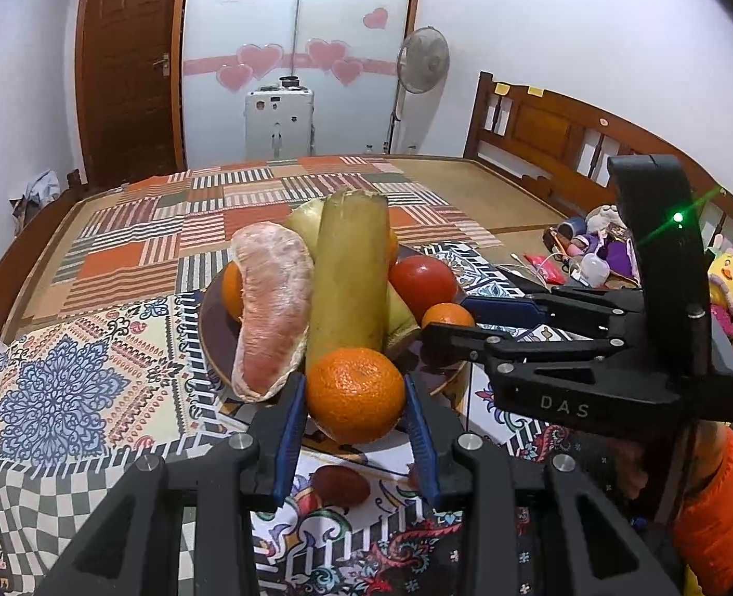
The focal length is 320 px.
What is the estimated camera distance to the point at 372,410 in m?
0.10

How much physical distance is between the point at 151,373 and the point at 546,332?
0.32m

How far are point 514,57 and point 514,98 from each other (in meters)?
0.24

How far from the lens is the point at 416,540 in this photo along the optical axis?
121 mm

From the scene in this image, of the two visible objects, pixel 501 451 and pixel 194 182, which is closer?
pixel 501 451

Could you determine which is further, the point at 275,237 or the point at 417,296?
the point at 417,296

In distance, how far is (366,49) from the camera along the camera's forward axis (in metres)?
1.64

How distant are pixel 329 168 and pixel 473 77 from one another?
3.534ft

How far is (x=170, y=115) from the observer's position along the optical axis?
1.80 metres

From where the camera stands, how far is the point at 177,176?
0.99m

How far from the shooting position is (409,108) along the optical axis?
187.0 cm

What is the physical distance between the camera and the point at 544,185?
1224mm

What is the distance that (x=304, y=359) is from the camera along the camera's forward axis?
0.16m

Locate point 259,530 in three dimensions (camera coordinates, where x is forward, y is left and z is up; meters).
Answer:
(0.118, 0.051, -0.112)

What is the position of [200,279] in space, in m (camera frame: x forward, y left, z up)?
(0.550, 0.314, 0.036)

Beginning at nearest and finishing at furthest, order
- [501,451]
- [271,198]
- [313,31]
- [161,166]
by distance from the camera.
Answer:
[501,451] < [271,198] < [313,31] < [161,166]

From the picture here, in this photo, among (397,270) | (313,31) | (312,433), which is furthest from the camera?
(313,31)

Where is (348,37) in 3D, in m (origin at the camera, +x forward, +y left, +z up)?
(1.545, 0.100, 1.672)

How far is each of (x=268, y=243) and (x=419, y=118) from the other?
2104 millimetres

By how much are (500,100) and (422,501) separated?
170.8 centimetres

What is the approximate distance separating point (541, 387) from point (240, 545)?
106 mm

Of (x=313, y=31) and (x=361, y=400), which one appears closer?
(x=361, y=400)

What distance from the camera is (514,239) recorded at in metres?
0.85
